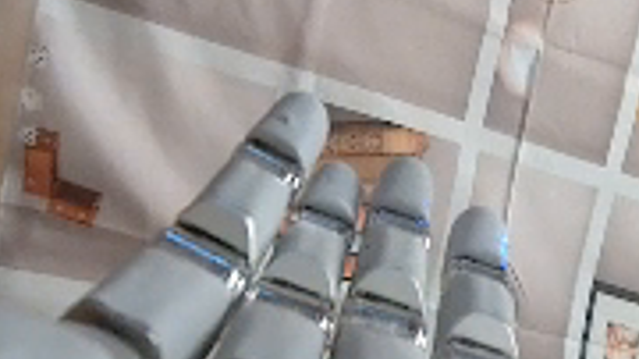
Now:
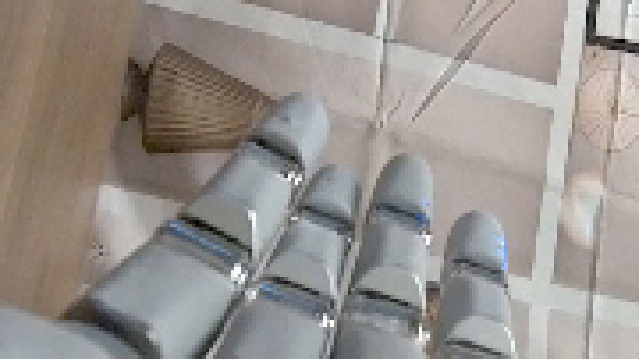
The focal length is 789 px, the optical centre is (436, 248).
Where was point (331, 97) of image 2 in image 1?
out of view
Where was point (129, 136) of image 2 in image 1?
out of view
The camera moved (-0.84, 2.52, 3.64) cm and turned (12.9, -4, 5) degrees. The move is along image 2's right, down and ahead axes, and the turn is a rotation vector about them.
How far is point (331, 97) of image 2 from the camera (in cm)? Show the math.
Match in image 1: out of view, so can't triangulate
Depth by eye ≈ 60.9 cm
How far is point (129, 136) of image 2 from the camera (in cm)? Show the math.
Match in image 1: out of view, so can't triangulate
Depth by eye ≈ 57.6 cm
